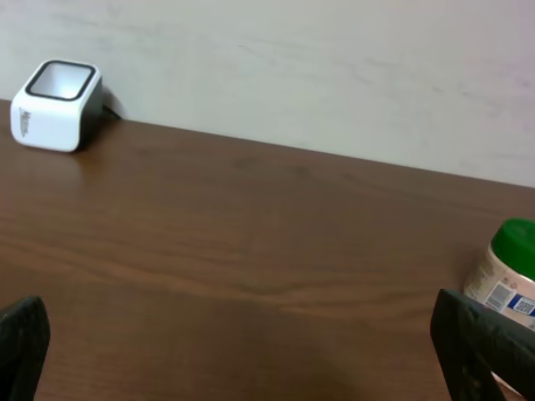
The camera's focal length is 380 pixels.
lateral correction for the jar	25 centimetres right
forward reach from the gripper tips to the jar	19 centimetres
